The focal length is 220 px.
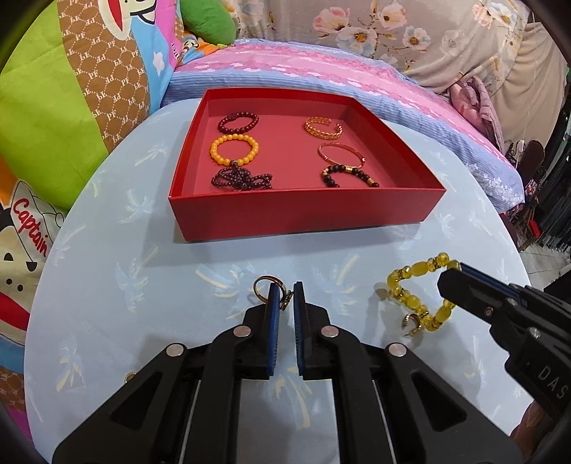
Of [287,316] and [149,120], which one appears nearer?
[287,316]

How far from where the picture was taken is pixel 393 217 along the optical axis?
0.621 ft

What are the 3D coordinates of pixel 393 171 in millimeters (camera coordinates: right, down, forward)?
(136, -76, 244)

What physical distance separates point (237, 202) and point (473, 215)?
335 millimetres

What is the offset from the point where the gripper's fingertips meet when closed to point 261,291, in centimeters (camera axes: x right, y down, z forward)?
(-1.6, 0.7, 1.8)

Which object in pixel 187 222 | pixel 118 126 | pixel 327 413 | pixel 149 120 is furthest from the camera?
pixel 149 120

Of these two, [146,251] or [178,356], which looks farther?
[146,251]

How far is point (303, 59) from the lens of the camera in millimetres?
573

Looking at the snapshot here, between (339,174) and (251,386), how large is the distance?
22.1 cm

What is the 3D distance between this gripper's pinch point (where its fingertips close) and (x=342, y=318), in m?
0.05

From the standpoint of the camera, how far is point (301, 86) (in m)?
0.39

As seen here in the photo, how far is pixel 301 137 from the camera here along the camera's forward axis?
0.28 meters

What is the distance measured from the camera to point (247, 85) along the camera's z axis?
38.2 cm

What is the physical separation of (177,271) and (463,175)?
48.8cm

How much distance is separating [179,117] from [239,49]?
0.59 meters

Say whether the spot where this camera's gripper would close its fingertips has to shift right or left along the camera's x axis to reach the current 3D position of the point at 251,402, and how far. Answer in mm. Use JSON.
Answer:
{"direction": "left", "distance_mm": 21}

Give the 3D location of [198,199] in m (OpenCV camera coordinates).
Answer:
(-0.053, -0.020, 0.127)

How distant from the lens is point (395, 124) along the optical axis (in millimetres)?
394

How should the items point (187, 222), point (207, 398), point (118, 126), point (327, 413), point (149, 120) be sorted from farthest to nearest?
point (149, 120) → point (118, 126) → point (187, 222) → point (327, 413) → point (207, 398)

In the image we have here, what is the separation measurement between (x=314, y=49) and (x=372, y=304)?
110.7 centimetres

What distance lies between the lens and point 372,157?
0.901 feet

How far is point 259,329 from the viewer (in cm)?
8.2

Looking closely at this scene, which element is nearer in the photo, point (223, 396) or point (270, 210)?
point (223, 396)

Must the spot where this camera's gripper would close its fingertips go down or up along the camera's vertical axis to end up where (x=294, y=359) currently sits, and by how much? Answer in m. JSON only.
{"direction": "down", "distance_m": 0.047}

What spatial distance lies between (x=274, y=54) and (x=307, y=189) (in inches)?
29.12

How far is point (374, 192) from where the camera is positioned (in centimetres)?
15.3

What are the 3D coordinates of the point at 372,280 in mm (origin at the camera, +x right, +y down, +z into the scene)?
(70, 39, 164)
